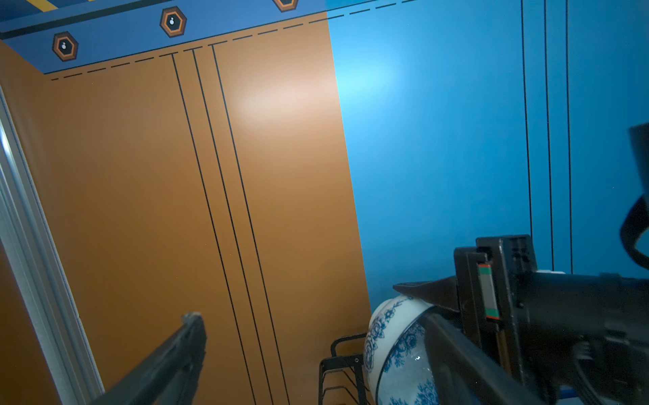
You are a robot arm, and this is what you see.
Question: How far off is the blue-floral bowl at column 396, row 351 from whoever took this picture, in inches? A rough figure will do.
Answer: Its depth is about 7 inches.

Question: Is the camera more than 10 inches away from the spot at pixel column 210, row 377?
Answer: Yes.

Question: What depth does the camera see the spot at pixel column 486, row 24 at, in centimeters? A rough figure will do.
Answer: Roughly 38 centimeters.

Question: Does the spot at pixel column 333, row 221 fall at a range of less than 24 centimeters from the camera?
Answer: No.

